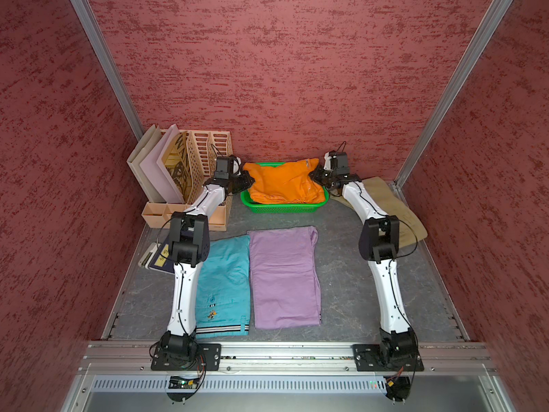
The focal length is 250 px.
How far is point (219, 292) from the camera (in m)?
0.86
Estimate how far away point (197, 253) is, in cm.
64.0
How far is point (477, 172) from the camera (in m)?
0.81
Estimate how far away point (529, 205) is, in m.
0.65
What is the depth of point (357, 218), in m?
1.09
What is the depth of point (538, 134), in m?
0.62
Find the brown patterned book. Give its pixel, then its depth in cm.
(175, 161), 99.8 cm
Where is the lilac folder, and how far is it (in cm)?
(166, 191), 97.5 cm
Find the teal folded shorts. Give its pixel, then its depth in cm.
(223, 306), 82.3 cm
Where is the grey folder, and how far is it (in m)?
(134, 162), 0.865 m
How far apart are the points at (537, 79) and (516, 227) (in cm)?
38.5
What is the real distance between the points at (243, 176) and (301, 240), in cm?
34.1
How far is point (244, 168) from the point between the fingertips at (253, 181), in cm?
8.4
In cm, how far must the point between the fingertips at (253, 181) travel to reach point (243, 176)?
10.6
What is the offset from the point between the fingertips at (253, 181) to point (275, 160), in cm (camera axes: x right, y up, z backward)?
10.0, 10.6, -11.0
